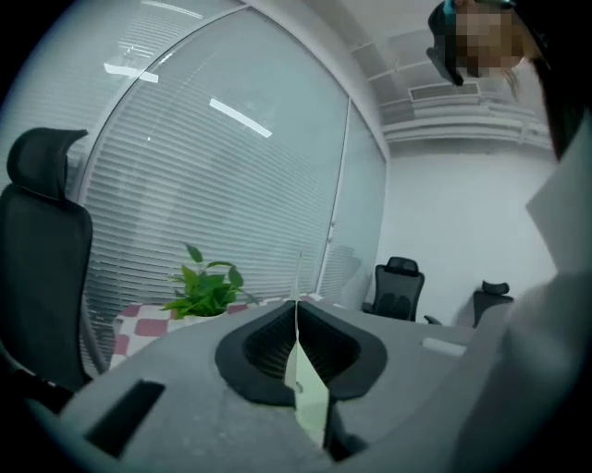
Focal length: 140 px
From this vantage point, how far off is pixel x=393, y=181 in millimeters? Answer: 1694 millimetres
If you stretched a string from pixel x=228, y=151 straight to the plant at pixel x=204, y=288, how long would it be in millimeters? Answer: 448 millimetres
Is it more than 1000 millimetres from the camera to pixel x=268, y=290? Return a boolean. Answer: False
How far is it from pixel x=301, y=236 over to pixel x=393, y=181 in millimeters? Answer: 1841 millimetres
